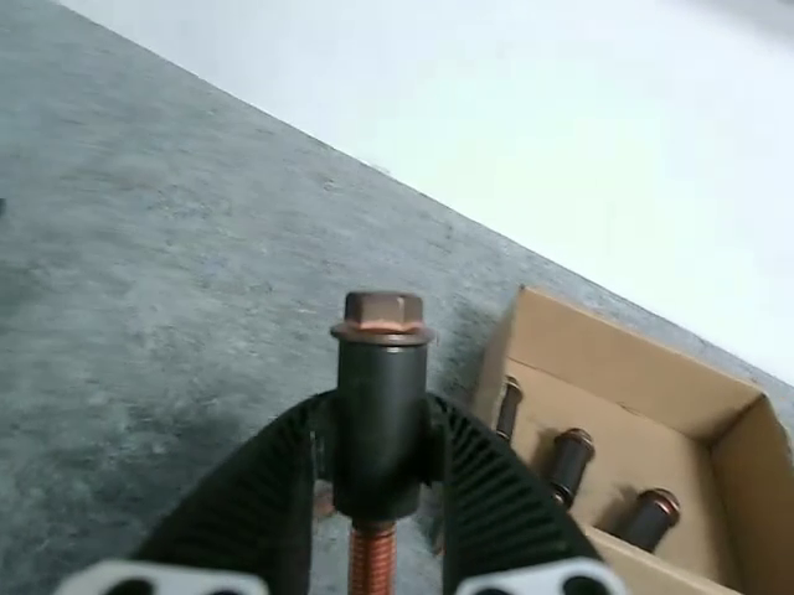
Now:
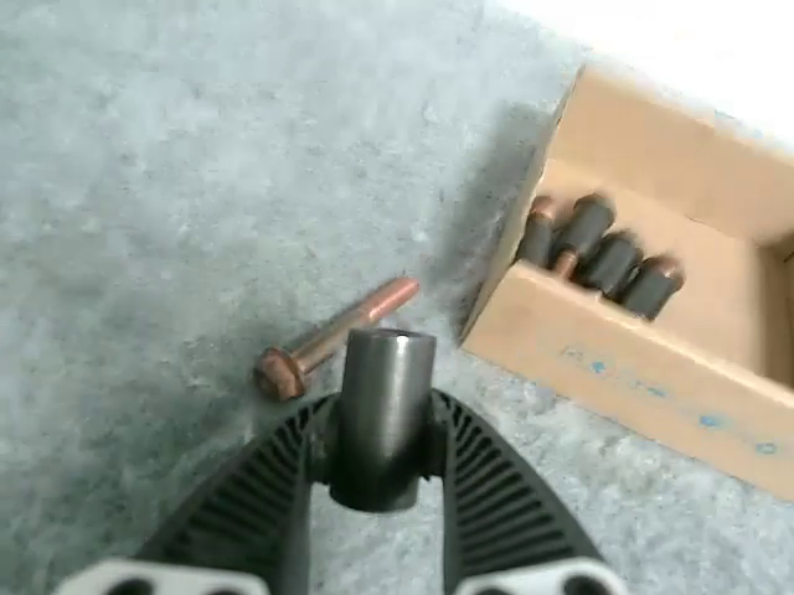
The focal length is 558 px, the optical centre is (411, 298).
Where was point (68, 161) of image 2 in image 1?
[85, 338]
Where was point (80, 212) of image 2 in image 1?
[89, 385]
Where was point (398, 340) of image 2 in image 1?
moved
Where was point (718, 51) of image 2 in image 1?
[649, 267]
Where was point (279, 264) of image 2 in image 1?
hidden
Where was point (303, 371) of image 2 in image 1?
hidden
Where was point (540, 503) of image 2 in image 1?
on the gripper
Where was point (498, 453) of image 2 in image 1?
on the gripper
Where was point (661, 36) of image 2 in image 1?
[601, 252]
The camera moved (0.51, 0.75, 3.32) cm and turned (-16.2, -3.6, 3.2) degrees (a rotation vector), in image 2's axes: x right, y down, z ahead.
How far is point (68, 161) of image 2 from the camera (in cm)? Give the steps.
Same point in image 1: (85, 338)
Lens distortion: small
Without the rotation = (85, 338) rotated by (16.2, 3.6, -3.2) degrees = (124, 197)
Parallax in x = 124 - 68 = 56 px
Pixels from centre = 124 - 411 = -287 px
Depth = (focal length * move right - pixels from centre * move ahead) / parallax = (558 * 0.51 - (-287) * 3.32) / 56 = (284.58 - (-952.84)) / 56 = 1237.42 / 56 = 22.1 cm
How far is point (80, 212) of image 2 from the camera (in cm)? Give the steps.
Same point in image 1: (89, 385)
Lens distortion: small
Without the rotation = (89, 385) rotated by (16.2, 3.6, -3.2) degrees = (137, 242)
Parallax in x = 137 - 80 = 57 px
Pixels from centre = 137 - 411 = -274 px
Depth = (focal length * move right - pixels from centre * move ahead) / parallax = (558 * 0.51 - (-274) * 3.32) / 57 = (284.58 - (-909.68)) / 57 = 1194.26 / 57 = 21.0 cm
